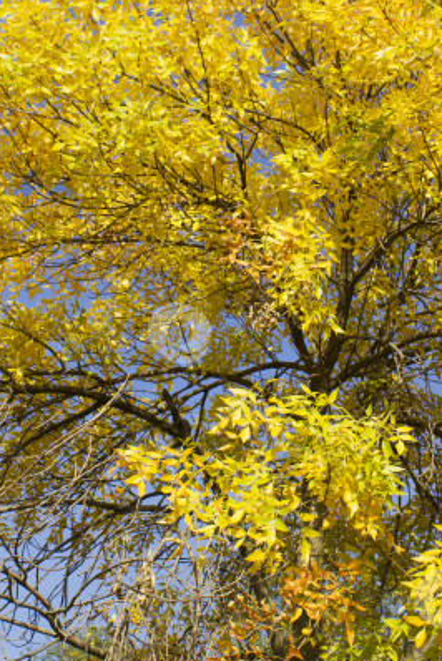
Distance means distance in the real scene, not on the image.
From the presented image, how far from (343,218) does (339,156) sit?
0.58 m

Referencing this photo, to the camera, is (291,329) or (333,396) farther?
(291,329)

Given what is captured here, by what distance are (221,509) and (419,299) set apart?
2875mm

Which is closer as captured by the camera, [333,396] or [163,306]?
[333,396]

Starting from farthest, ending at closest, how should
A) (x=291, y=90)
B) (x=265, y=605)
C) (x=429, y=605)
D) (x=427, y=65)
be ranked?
1. (x=291, y=90)
2. (x=427, y=65)
3. (x=265, y=605)
4. (x=429, y=605)

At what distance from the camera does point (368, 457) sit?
373 cm

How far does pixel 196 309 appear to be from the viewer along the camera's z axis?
5619mm

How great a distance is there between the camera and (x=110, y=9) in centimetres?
506

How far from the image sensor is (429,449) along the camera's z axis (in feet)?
16.3

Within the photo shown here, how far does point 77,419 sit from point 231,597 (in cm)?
202

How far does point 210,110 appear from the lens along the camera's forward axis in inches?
181

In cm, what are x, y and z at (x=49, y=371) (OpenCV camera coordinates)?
(-124, 28, 561)

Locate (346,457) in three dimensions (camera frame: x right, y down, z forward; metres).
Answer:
(0.61, 0.60, 3.67)

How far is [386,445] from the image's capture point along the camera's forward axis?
12.1 ft

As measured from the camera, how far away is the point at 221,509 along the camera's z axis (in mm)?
3668

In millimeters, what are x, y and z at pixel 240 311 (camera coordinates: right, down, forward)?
(161, -165, 6242)

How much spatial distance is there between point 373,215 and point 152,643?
3.34 meters

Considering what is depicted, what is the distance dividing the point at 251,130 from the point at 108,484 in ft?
9.14

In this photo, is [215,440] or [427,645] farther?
[215,440]

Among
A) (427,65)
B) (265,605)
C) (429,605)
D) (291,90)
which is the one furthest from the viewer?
(291,90)

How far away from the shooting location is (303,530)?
141 inches

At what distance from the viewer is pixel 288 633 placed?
487 cm

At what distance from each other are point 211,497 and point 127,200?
87.7 inches
